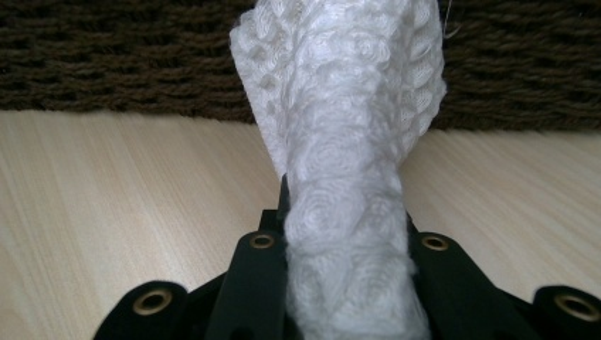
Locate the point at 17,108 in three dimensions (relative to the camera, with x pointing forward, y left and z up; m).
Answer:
(0.198, 0.183, 0.040)

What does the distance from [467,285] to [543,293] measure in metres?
0.015

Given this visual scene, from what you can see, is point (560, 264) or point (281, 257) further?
point (560, 264)

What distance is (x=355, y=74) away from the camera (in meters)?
0.079

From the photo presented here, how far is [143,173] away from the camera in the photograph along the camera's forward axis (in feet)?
0.563

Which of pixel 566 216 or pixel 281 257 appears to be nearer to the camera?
pixel 281 257

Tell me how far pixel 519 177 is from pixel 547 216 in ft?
0.072

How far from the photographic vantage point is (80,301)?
13.9cm

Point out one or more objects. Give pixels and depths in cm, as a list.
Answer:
- white knitted cloth [343, 133]: 7.4 cm
- wicker basket [112, 57]: 15.0 cm

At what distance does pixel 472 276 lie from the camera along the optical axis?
0.063m

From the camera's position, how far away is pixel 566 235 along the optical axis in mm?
142

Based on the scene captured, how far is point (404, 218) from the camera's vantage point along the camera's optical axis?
0.072 meters

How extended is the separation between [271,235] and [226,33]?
0.096 meters

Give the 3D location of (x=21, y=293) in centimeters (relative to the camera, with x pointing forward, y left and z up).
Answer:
(14.2, 12.8, -5.7)

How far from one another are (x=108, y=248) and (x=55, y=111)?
112 mm

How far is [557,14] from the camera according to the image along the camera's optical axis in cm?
11.5

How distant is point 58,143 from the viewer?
0.186 meters

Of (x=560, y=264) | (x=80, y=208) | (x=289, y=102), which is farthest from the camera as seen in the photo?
(x=80, y=208)
